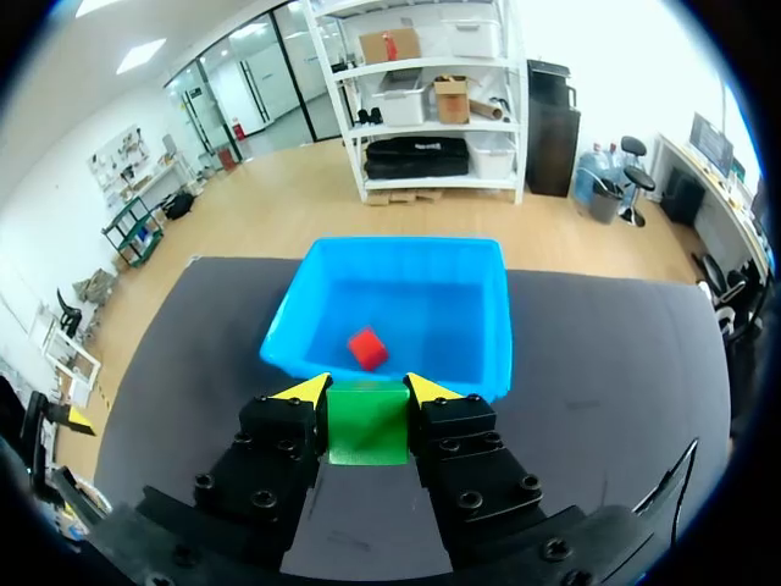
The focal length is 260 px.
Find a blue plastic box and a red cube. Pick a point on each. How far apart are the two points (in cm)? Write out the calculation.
Blue plastic box: pixel (430, 296), depth ~ 31.8 cm
Red cube: pixel (364, 344), depth ~ 26.0 cm
Difference in the image plane ~ 9.2 cm
Depth difference = 31.8 - 26.0 = 5.8 cm
Total distance = sqrt(difference in the image plane**2 + depth difference**2) = sqrt(9.2**2 + 5.8**2) = 10.9 cm
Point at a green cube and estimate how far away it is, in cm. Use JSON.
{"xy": [367, 412], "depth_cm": 8.8}
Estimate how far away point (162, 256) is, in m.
2.198
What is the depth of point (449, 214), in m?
1.554
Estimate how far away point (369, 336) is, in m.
0.264
